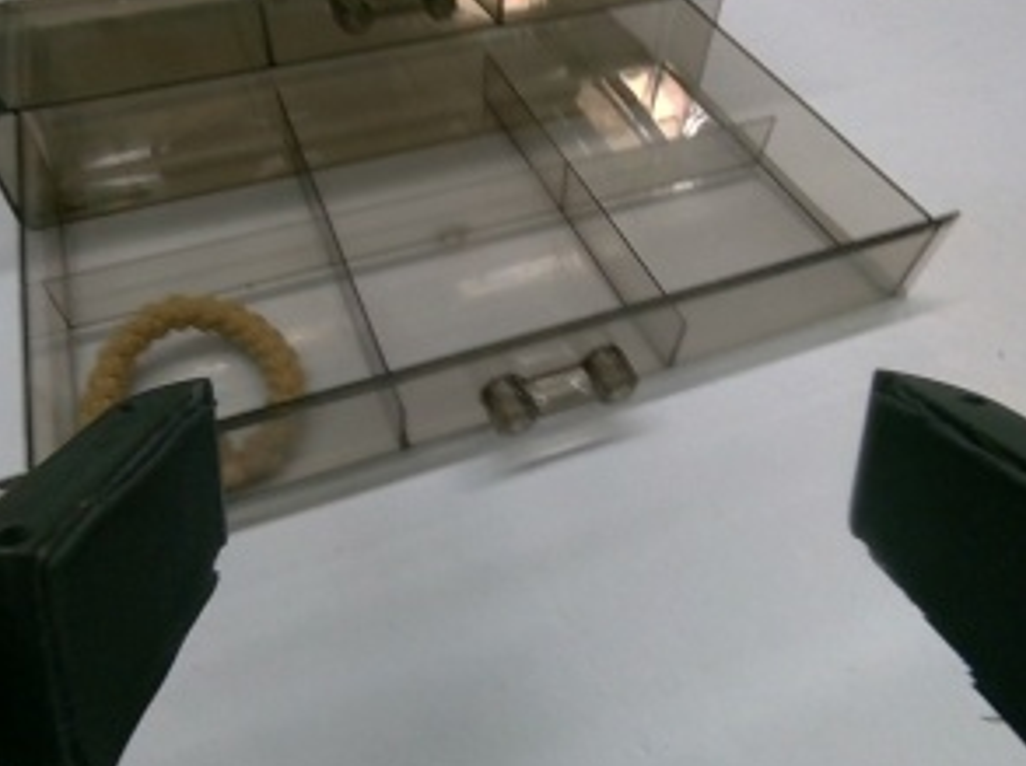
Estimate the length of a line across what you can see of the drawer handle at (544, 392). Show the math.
True span ≈ 3.5 cm
Edges: (489, 410), (632, 364)
Span in the image = √((632 - 489)² + (410 - 364)²) = 150 px
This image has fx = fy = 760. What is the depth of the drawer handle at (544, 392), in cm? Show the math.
Depth = focal length × true span / span in the image = 760 × 3.5 / 150 = 17.7 cm
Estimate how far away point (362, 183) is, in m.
0.245
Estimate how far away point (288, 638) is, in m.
0.152
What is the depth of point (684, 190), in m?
0.245
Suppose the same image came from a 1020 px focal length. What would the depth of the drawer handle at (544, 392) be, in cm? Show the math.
Depth = focal length × true span / span in the image = 1020 × 3.5 / 150 = 23.8 cm
